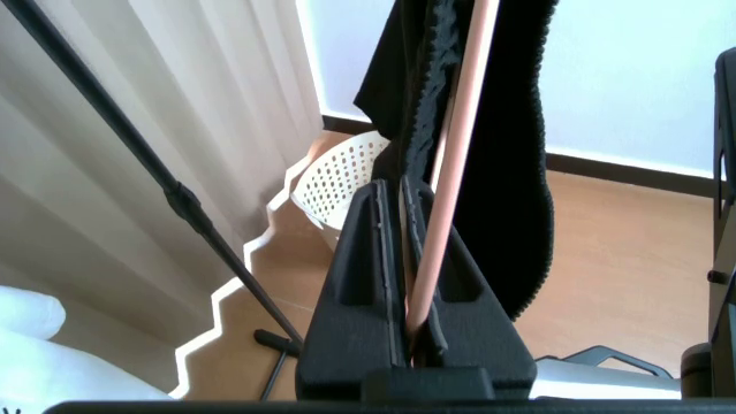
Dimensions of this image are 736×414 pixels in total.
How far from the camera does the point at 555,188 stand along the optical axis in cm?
158.5

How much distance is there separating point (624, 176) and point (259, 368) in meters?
1.634

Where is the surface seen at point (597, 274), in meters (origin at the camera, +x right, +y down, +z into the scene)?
(0.834, 0.246, 1.356)

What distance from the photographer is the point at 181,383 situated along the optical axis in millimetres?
1212

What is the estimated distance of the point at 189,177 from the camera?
1.044m

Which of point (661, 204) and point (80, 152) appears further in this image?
point (661, 204)

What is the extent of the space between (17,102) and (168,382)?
0.942m

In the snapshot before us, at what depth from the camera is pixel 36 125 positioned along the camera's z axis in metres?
0.648

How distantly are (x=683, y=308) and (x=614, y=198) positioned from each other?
490 millimetres

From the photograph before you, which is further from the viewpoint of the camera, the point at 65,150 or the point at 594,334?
the point at 594,334

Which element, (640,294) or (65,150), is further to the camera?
(640,294)

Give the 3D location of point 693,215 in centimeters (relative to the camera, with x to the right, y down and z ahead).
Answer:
(126.6, 3.3, 144.4)

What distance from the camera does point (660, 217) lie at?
146.0cm

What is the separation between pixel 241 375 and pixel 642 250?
150.2 cm

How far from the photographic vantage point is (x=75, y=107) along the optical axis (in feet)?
2.295

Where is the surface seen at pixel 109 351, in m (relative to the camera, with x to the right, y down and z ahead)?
(-0.670, 0.375, 0.943)

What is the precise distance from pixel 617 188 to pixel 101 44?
1817mm

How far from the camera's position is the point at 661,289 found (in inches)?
50.63

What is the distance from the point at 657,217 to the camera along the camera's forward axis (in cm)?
146.2

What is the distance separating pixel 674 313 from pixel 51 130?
1769mm

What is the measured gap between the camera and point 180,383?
1.214 m
